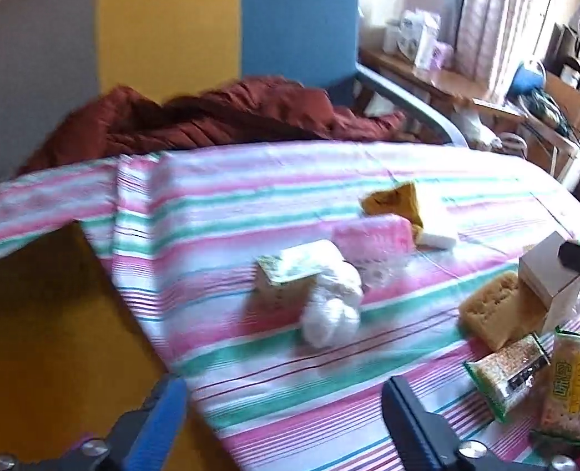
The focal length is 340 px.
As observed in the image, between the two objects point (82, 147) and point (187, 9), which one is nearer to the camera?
point (82, 147)

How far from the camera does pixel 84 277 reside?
0.261m

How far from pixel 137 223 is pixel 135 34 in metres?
0.690

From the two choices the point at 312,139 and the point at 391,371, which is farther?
the point at 312,139

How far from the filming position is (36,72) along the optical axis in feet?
2.110

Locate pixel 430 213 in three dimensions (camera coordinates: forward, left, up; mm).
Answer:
(381, -166, 30)

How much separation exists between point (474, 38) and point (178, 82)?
1.289 m

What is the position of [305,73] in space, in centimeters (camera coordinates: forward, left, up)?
(93.5, -4.7, 48.5)

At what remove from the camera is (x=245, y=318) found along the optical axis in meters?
0.255

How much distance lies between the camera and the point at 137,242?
31.1 cm

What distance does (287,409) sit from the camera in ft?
0.664

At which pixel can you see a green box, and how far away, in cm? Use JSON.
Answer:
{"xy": [285, 277], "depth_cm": 25.2}

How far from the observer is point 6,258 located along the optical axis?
206 millimetres

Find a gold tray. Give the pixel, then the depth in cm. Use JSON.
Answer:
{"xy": [7, 344], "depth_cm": 20.0}

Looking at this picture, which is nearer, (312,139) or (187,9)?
(312,139)

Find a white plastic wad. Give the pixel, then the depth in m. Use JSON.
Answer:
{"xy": [334, 310], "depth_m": 0.236}

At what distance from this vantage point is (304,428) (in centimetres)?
19.5

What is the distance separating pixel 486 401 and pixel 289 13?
3.271 feet

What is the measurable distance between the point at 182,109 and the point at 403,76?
2.728ft

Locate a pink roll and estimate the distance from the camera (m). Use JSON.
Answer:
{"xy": [373, 238], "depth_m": 0.274}

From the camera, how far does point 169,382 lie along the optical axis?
9.7 centimetres
